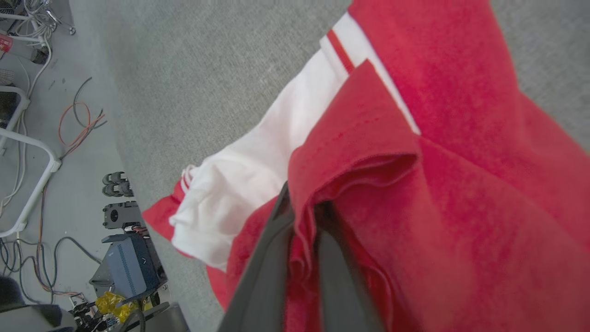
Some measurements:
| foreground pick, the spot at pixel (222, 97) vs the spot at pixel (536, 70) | The spot at pixel (536, 70). |
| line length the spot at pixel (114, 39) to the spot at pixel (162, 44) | 0.073 m. |
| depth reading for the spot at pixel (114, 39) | 0.202 m. |
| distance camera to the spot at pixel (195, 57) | 0.160 m. |
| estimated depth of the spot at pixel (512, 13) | 0.081 m. |
